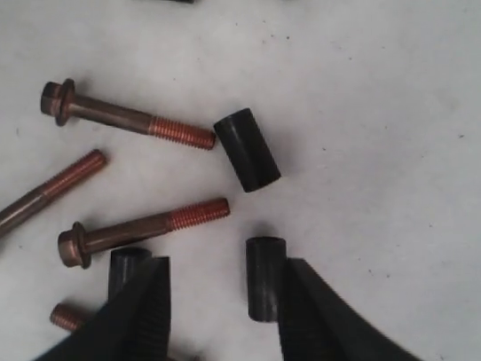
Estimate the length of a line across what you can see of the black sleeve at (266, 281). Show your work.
True size: about 3.4 cm
Edge pixels: (266, 237), (266, 322)
Size in pixels = 322 - 237 = 85 px
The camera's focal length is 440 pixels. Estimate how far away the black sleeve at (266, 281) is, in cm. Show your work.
Distance from the camera = focal length * true size / size in pixels = 440 * 3.4 / 85 = 17.6 cm
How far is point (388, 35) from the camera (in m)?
0.202
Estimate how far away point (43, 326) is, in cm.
19.5
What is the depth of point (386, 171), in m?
0.200
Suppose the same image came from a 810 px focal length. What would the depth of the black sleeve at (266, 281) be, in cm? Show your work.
Distance from the camera = focal length * true size / size in pixels = 810 * 3.4 / 85 = 32.4 cm
